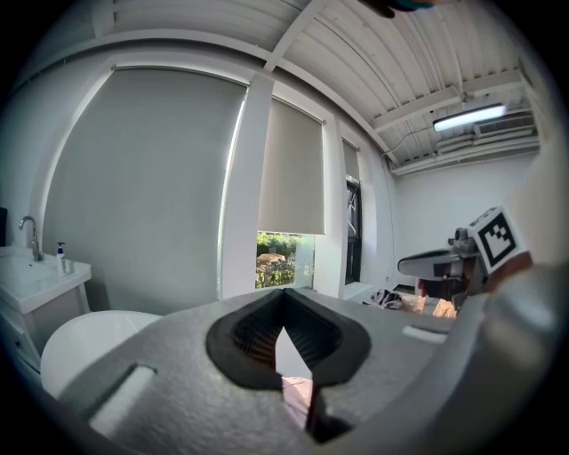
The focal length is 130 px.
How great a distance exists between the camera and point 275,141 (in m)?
1.133

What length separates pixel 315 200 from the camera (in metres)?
1.347

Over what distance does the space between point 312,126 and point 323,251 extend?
149.6cm

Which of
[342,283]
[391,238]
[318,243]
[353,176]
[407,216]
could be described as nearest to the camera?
[342,283]

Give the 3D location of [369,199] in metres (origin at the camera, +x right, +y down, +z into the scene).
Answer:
(1.281, -0.375, 1.827)

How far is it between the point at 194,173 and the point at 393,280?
3.450 m

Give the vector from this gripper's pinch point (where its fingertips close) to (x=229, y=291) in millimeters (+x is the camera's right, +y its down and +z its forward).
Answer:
(-332, 343, 606)

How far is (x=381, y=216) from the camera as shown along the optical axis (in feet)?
6.054

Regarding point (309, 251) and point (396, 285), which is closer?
point (309, 251)

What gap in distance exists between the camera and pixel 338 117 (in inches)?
56.41

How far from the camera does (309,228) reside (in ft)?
4.218

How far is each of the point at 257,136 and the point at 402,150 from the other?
309.9 cm

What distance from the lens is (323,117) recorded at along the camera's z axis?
4.715 feet

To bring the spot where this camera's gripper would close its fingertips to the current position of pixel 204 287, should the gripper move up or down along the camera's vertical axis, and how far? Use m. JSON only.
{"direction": "down", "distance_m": 0.371}

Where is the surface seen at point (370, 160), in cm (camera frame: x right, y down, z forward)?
(136.6, -102.2, 182.1)

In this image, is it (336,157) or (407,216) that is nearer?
(336,157)

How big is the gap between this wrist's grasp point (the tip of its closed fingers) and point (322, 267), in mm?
1411

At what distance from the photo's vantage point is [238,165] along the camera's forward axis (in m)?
0.795

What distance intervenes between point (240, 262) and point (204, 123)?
1.072m

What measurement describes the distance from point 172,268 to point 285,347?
90.8 centimetres

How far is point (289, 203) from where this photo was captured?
117.7 cm

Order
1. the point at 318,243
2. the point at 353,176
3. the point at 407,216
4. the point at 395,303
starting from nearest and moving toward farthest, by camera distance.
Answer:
the point at 395,303 → the point at 318,243 → the point at 353,176 → the point at 407,216

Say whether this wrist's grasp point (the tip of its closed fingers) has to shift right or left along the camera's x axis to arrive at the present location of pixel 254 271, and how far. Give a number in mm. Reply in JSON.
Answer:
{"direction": "left", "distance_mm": 196}

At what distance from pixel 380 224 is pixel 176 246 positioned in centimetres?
238.9

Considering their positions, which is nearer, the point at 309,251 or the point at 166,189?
the point at 166,189

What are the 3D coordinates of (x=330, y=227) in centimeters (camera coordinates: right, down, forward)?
(47.4, 3.0, 135.8)

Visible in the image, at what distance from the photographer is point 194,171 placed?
781 millimetres
